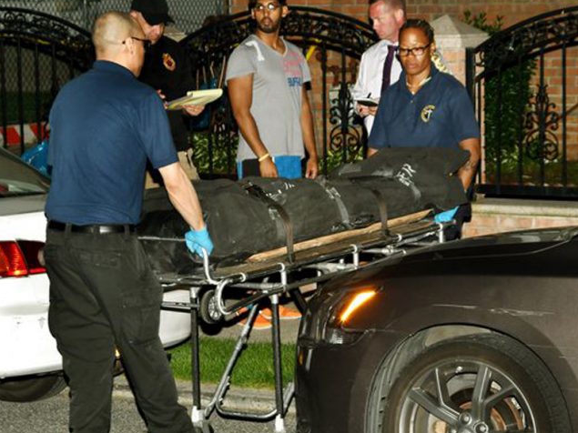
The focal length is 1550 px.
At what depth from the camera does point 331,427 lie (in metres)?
6.30

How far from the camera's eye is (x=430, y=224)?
7803 mm

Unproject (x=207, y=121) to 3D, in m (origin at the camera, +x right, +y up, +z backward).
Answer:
(-0.55, 0.64, -10.48)

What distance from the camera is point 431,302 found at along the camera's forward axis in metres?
6.05

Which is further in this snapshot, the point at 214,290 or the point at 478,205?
the point at 478,205

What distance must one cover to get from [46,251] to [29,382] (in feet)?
6.85

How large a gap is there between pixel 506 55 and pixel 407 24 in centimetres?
279

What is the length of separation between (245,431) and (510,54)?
168 inches

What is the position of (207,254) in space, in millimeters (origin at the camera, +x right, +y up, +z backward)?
(-335, -156, -6384)

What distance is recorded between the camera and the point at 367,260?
1006 cm

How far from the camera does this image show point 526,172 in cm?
1282

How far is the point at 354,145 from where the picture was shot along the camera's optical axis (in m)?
12.0

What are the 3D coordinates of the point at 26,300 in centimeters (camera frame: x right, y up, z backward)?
(-122, -39, -721)

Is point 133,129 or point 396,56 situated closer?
point 133,129

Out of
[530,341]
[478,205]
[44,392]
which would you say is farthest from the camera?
[478,205]

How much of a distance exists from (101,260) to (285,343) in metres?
3.28

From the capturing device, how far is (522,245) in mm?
6245

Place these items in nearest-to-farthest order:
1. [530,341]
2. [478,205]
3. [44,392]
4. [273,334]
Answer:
[530,341] → [273,334] → [44,392] → [478,205]

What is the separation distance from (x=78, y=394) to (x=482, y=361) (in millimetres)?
1741

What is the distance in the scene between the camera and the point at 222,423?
792cm

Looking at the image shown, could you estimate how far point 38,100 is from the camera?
41.7ft

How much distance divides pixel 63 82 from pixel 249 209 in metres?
15.7

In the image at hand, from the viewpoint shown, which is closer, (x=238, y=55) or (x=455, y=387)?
(x=455, y=387)
